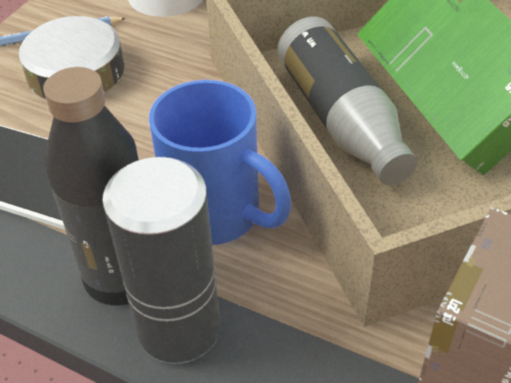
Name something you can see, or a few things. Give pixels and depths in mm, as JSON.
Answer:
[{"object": "bottle", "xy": [346, 98], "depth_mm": 558}, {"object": "can", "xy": [165, 256], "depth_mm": 388}]

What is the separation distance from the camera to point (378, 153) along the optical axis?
1.758 ft

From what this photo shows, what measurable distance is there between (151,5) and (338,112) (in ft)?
0.833

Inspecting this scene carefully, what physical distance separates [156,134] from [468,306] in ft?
0.781

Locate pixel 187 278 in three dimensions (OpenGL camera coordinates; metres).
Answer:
(-0.037, -0.047, -0.408)

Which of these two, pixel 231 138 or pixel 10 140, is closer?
pixel 231 138

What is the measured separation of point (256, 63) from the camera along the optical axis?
1.807 ft

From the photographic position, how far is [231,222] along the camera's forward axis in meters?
0.520

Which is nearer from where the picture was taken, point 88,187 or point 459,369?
point 459,369

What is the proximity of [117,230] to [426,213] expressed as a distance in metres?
0.252

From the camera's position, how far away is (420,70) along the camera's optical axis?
59.1 cm

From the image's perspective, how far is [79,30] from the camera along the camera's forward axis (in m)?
0.653

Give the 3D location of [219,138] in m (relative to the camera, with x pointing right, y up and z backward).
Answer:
(-0.026, 0.038, -0.547)

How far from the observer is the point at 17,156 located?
58.7 centimetres

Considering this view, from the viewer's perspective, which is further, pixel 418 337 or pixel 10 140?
pixel 10 140

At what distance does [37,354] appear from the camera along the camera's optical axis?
1341 mm

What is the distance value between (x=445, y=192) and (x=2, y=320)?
323 millimetres

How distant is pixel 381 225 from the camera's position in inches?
21.16
